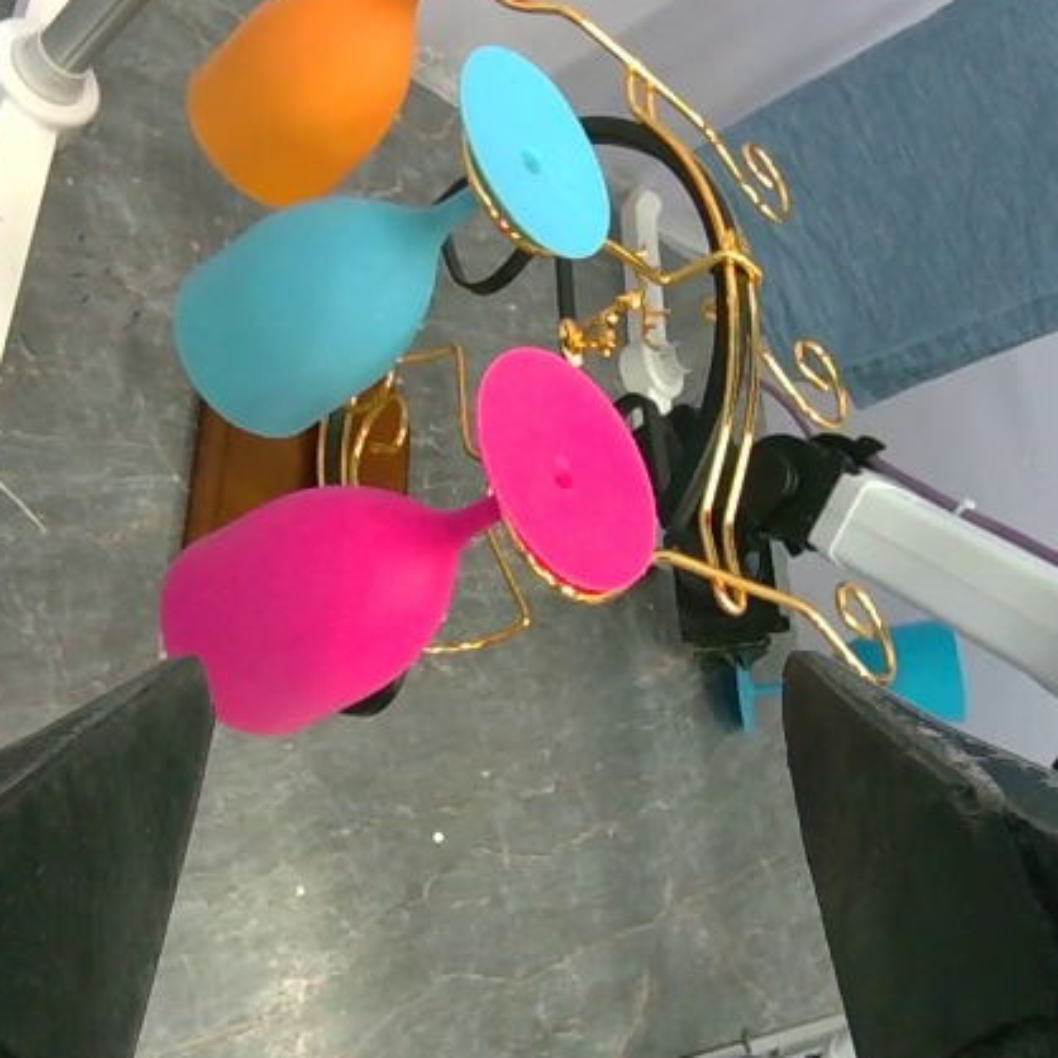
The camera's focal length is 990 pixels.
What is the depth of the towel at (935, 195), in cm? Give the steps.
Actual size ≈ 20.1 cm
Endpoints: (881, 43), (992, 353)
Size in pixels = √((992 - 881)² + (353 - 43)²) = 329 px
Depth = focal length · actual size / size in pixels = 990 · 20.1 / 329 = 60.5 cm
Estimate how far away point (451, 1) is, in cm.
68.4
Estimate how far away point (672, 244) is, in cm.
93.5
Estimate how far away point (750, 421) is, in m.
0.375
